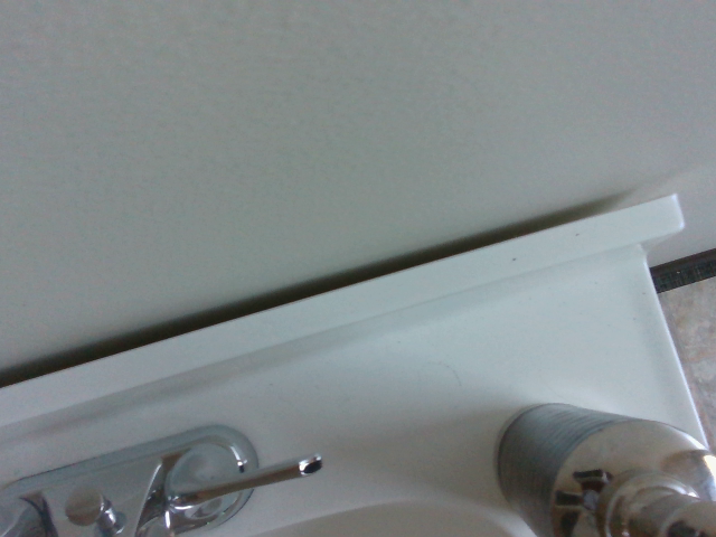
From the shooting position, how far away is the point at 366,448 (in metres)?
0.356

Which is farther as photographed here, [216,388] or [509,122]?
[216,388]

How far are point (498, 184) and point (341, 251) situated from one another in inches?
2.90

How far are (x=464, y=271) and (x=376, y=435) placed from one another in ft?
0.350

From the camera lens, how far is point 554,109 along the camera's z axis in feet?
0.658

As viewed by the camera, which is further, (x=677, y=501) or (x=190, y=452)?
(x=190, y=452)

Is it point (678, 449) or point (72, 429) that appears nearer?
point (678, 449)

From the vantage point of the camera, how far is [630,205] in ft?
1.098

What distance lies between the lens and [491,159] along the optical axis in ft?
0.748

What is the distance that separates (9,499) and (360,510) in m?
0.178

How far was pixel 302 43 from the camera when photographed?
0.140 metres

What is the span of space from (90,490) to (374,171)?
237 mm

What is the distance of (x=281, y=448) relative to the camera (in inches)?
14.06

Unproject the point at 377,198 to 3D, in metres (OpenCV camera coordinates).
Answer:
(0.006, -0.022, 0.236)

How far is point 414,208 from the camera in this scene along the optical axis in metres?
0.257

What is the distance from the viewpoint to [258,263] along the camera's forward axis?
27.7 centimetres

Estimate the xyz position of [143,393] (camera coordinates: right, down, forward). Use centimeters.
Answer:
(-10.9, 6.6, 34.6)

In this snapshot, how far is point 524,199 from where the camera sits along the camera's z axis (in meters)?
0.282

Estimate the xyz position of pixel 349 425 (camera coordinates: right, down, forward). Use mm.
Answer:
(-5, 86, 358)

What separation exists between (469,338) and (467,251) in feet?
0.167

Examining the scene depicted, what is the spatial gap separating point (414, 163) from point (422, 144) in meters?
0.013
